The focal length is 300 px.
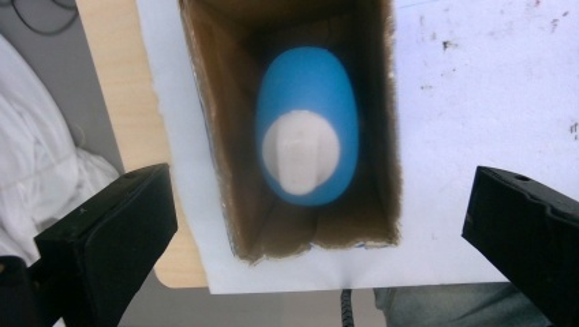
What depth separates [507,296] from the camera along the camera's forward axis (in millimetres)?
444

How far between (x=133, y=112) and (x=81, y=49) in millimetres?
937

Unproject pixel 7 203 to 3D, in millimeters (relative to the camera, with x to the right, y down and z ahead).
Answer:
(-1071, 152, 1117)

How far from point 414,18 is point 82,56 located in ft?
3.851

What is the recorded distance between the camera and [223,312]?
1217 mm

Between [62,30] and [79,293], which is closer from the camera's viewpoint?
[79,293]

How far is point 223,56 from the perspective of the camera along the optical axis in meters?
0.183

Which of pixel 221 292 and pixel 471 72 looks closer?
pixel 471 72

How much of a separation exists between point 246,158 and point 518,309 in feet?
1.586

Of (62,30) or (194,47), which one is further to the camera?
(62,30)

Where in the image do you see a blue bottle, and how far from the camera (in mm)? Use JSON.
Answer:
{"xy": [307, 102], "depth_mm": 131}

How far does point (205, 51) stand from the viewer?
0.159 meters

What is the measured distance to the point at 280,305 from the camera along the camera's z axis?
115.8 cm

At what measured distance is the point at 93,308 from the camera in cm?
6.1

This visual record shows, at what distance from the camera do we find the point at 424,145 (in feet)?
0.992

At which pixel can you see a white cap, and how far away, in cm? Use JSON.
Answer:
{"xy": [301, 153], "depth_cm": 11.5}

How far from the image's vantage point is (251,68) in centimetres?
24.2

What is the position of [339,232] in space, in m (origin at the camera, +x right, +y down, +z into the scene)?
(0.029, 0.041, 0.176)

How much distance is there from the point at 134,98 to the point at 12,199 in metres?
1.165
